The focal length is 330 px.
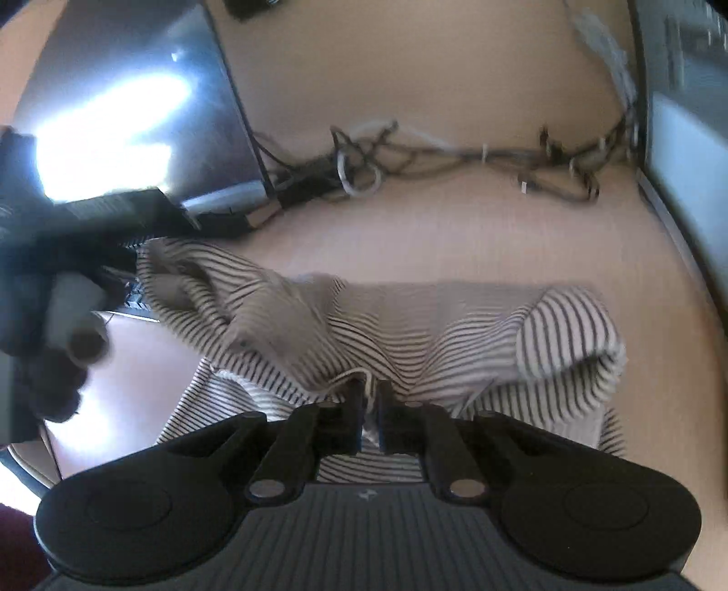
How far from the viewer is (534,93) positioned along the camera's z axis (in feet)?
1.055

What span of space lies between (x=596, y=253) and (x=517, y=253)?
71mm

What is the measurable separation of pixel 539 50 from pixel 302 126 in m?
0.353

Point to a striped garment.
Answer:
[409,331]

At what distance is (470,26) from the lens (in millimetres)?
288

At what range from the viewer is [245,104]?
1.551 ft

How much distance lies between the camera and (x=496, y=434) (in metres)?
0.076

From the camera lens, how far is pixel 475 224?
316mm

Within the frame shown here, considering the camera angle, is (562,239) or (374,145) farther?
(374,145)

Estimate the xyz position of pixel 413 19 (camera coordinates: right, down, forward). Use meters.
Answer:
(0.050, -0.339, 0.303)

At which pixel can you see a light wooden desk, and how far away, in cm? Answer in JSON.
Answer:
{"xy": [455, 237], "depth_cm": 31.2}

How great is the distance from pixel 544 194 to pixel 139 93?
1.476 feet

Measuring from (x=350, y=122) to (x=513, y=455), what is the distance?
1.571ft

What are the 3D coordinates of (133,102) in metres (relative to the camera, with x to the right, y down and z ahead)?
(-0.263, -0.228, 0.269)

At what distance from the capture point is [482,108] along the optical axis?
36.3 cm

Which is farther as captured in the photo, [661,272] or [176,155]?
[176,155]

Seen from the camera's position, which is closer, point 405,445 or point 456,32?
point 405,445

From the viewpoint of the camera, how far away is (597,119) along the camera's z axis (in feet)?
1.004

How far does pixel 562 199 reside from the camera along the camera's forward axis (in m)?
0.307
